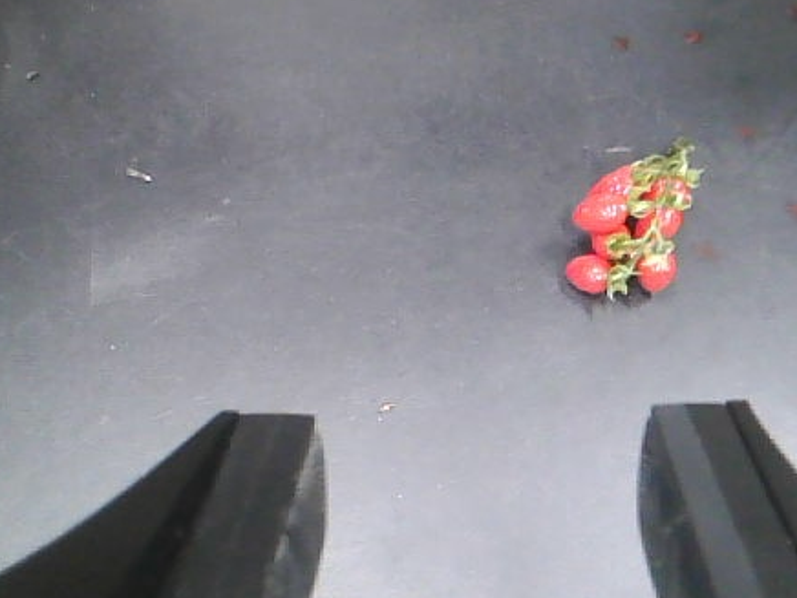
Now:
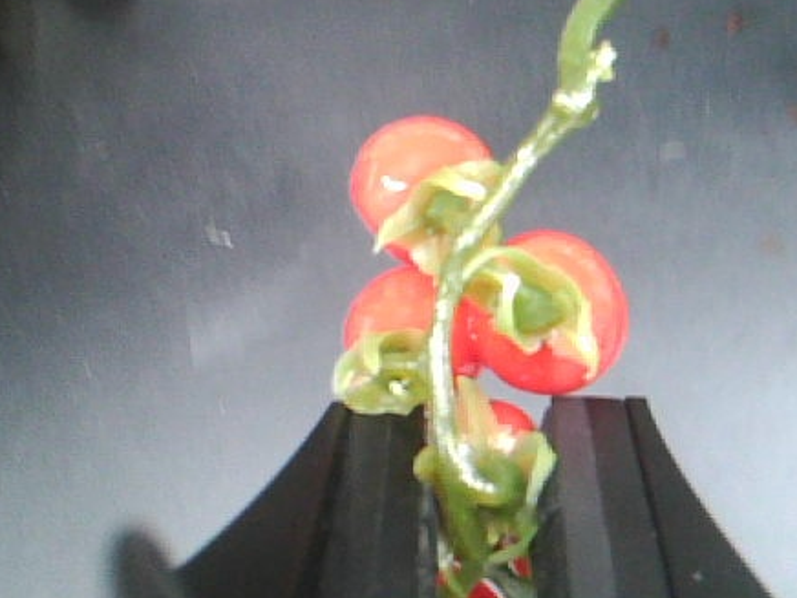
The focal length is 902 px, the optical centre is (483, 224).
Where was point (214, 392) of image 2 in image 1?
[108, 328]
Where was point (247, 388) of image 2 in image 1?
[144, 329]
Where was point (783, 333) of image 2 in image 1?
[708, 339]
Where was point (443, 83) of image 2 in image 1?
[397, 54]
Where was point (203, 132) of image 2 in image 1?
[141, 69]
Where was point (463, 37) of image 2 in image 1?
[424, 14]
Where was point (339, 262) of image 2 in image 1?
[262, 214]
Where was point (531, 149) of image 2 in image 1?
moved
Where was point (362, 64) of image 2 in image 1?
[317, 26]
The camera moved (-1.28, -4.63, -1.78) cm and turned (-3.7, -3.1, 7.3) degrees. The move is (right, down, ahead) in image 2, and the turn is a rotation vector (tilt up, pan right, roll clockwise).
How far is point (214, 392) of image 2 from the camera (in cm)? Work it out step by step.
In image 1: (108, 328)
Lens distortion: small
Without the rotation = (108, 328) rotated by (3.7, 3.1, -7.3) degrees = (178, 310)
Parallax in y = 310 − 392 = -82 px
Pixels from centre = 310 − 224 = 86 px
Depth = (focal length × move down − pixels from centre × move ahead) / parallax = (902 × (-4.63) − 86 × (-1.78)) / (-82) = (-4176.26 − (-153.08)) / (-82) = -4023.18 / (-82) = 49.1 cm
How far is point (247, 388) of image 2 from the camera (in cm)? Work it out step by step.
In image 1: (144, 329)
Lens distortion: small
Without the rotation = (144, 329) rotated by (3.7, 3.1, -7.3) degrees = (213, 307)
Parallax in y = 307 − 388 = -81 px
Pixels from centre = 307 − 224 = 83 px
Depth = (focal length × move down − pixels from centre × move ahead) / parallax = (902 × (-4.63) − 83 × (-1.78)) / (-81) = (-4176.26 − (-147.74)) / (-81) = -4028.52 / (-81) = 49.7 cm
